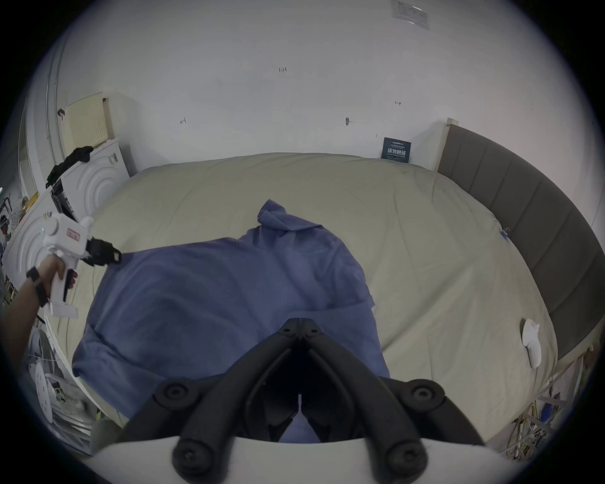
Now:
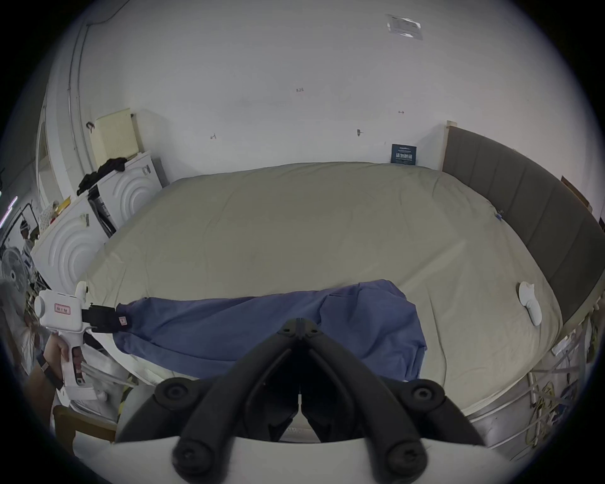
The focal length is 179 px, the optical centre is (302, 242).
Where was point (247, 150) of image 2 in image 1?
[219, 137]
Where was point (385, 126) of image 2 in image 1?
[378, 117]
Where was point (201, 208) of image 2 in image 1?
[156, 206]
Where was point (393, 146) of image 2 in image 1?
[386, 139]
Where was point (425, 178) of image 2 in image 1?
[421, 179]
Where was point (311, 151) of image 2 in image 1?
[291, 140]
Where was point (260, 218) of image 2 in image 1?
[215, 224]
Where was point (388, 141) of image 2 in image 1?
[381, 135]
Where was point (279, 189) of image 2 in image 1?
[245, 185]
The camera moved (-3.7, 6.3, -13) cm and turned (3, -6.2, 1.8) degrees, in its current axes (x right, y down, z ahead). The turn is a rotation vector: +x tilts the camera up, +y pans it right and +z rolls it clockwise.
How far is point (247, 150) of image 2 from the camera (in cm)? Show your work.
Match in image 1: (219, 137)
Lens distortion: too large to triangulate
Depth ≈ 107.8 cm
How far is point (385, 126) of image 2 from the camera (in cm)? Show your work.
Match in image 1: (378, 117)
Lens distortion: too large to triangulate
Depth ≈ 87.5 cm
